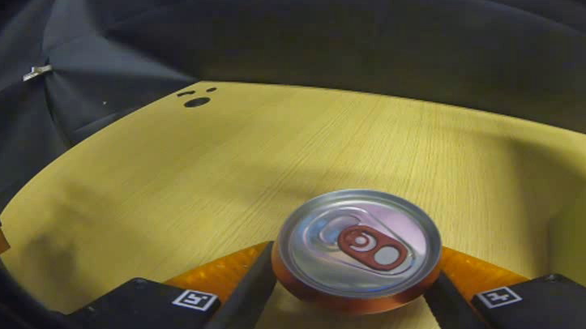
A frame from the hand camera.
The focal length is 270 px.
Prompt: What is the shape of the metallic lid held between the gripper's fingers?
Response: The metallic lid is round.

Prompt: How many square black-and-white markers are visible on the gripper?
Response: Two markers

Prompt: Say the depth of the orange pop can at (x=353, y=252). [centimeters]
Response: The depth is 9.5 cm.

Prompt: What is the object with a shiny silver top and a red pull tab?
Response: A beverage can

